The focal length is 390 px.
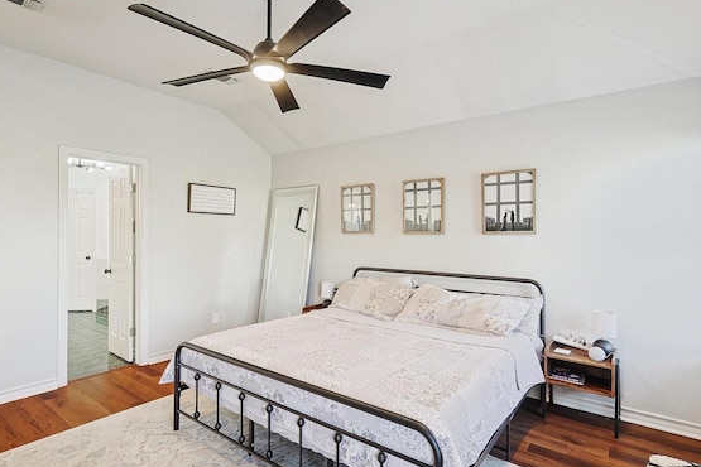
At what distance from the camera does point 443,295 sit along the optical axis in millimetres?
3461

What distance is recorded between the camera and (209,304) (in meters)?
4.83

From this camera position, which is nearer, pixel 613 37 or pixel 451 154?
pixel 613 37

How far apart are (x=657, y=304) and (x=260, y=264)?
14.2ft

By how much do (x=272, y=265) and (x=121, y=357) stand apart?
2.03 m

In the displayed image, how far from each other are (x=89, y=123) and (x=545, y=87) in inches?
165

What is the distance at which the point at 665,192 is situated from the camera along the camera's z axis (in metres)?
2.88

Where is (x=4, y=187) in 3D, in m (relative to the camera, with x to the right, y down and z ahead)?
(-2.92, -0.39, 3.26)

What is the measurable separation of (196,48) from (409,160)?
2.29 metres

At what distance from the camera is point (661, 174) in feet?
9.54

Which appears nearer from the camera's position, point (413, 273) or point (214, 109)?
point (413, 273)

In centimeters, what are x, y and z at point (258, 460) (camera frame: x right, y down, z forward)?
(-59, 144, 245)

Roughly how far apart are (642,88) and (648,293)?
61.2 inches

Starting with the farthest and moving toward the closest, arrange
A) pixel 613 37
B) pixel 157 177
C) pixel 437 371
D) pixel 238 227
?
1. pixel 238 227
2. pixel 157 177
3. pixel 613 37
4. pixel 437 371

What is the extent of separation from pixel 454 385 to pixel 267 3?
2.57 metres

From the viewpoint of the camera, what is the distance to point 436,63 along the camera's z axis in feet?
10.9

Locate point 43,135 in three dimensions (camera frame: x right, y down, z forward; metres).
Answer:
(-2.76, -0.88, 3.48)

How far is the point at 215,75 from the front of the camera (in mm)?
2526

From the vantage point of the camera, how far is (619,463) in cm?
247

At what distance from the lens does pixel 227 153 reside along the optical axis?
16.5 feet

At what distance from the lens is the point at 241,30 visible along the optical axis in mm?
2915

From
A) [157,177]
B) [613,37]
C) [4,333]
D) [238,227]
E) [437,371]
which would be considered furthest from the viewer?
[238,227]

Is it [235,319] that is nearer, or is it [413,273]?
[413,273]
